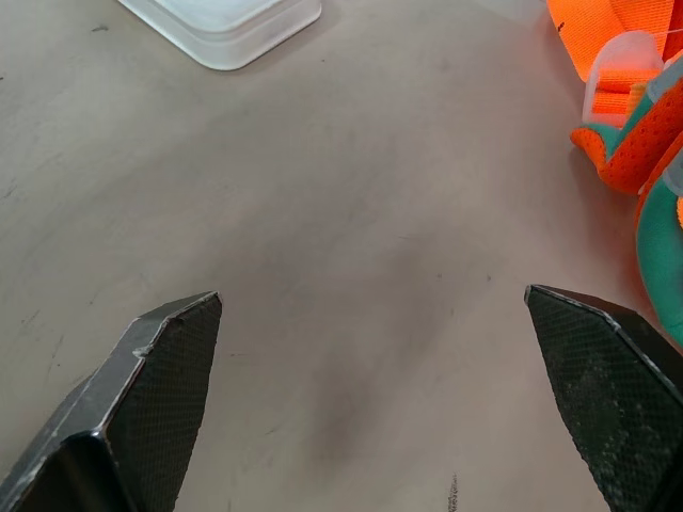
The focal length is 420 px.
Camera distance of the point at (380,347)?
15.0 centimeters
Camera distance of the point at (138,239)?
16.2 centimeters
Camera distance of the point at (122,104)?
19.2 centimeters
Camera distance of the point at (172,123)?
18.9 centimeters
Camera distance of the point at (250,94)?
19.9 centimeters
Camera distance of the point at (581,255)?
17.4 centimeters
